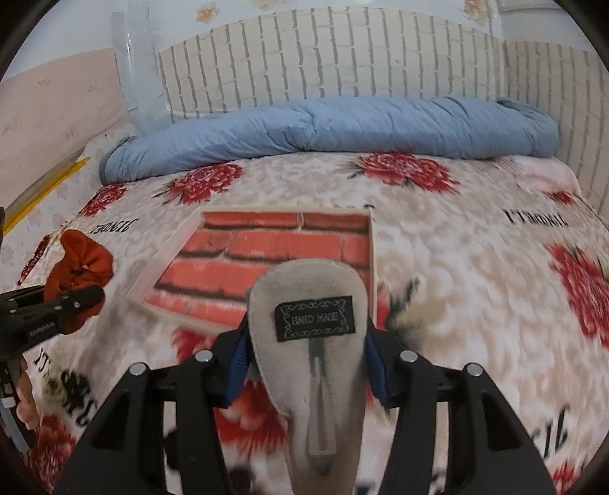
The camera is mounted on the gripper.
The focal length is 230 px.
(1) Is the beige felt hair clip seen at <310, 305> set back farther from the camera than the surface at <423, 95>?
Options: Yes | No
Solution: No
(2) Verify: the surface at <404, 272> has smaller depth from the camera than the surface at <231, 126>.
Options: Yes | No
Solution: Yes
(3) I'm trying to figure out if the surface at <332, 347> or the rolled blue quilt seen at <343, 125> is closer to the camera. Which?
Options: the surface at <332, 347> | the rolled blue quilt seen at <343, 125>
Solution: the surface at <332, 347>
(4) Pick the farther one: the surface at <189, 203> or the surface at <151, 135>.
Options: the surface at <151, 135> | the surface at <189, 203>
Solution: the surface at <151, 135>
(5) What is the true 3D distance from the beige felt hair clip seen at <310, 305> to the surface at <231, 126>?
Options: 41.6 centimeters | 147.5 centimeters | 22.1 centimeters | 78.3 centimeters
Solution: 78.3 centimeters
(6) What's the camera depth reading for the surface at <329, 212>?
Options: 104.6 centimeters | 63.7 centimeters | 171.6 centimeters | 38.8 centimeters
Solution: 38.8 centimeters
